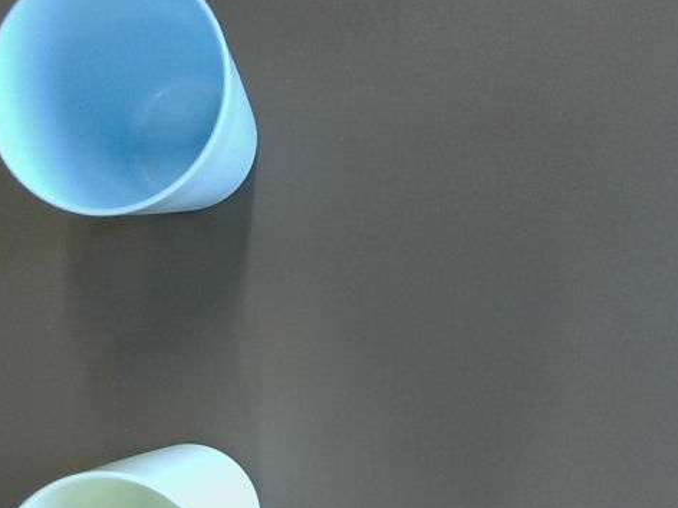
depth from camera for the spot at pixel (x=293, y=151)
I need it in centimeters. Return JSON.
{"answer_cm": 27.1}
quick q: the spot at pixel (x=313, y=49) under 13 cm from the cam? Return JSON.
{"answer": false}
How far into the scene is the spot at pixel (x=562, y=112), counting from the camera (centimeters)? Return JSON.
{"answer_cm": 26.1}
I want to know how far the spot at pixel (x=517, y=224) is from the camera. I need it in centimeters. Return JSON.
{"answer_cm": 26.1}
